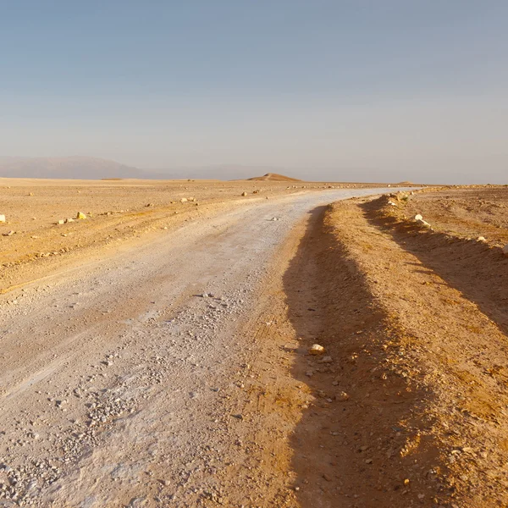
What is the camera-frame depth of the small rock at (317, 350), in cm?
600.4
